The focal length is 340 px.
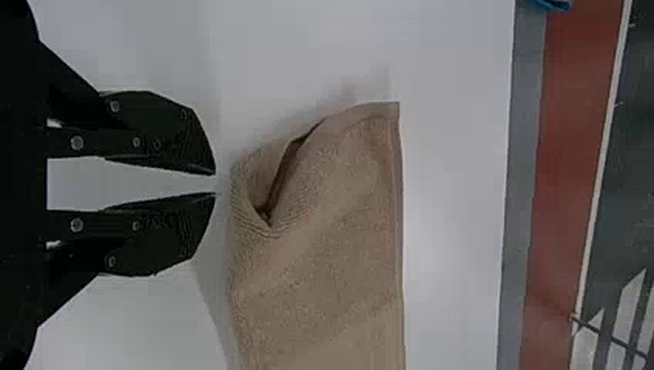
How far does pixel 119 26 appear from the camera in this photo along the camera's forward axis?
18.7 centimetres

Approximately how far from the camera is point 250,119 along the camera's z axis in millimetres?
239

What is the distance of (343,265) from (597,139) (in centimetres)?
286.4

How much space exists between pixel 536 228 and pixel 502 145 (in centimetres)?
221.5

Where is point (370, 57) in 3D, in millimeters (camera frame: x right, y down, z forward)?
(36, -105, 277)

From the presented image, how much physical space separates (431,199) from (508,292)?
91.52 inches

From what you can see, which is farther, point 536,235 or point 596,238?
point 596,238

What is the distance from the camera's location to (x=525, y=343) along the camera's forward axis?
263.4cm

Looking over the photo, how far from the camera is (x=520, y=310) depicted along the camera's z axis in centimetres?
242.5

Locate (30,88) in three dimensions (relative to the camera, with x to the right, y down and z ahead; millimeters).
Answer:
(-83, -27, 92)

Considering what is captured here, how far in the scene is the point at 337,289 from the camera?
11.88 inches

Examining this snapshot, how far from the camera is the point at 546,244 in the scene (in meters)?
2.37

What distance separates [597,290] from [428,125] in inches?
154.29

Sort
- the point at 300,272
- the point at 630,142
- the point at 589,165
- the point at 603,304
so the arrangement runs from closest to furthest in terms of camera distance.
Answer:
1. the point at 300,272
2. the point at 589,165
3. the point at 630,142
4. the point at 603,304

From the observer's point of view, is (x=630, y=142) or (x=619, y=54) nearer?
(x=619, y=54)

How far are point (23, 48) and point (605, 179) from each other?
3414 mm

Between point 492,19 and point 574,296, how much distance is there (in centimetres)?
344.9

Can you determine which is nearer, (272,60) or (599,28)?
(272,60)

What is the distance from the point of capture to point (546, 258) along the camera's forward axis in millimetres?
2428

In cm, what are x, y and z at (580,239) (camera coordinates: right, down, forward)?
(203.8, 45.2, 265.8)

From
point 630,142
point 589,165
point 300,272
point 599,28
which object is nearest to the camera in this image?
point 300,272

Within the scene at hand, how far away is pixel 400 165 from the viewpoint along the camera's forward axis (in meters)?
0.29

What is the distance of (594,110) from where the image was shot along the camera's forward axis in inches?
88.16
